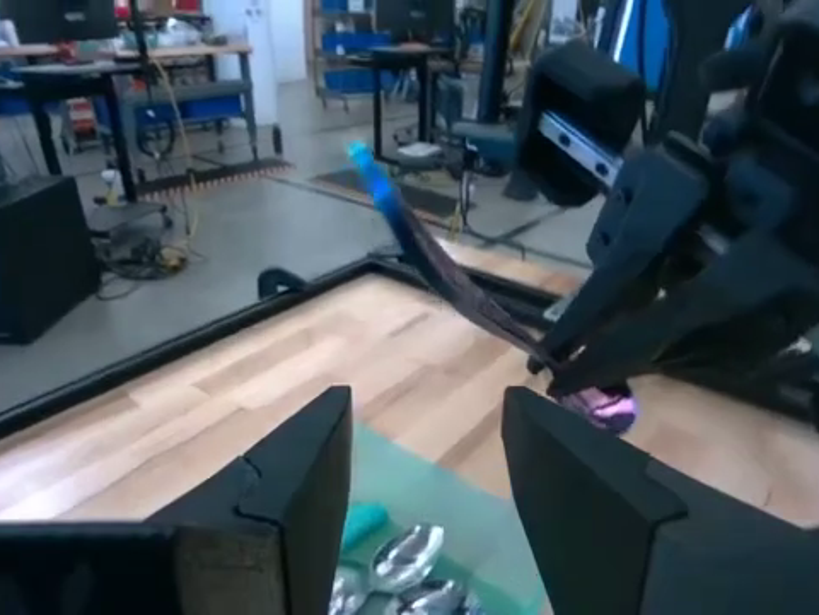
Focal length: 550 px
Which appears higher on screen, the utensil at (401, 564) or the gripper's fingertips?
the gripper's fingertips

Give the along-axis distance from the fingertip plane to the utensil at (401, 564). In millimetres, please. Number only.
191

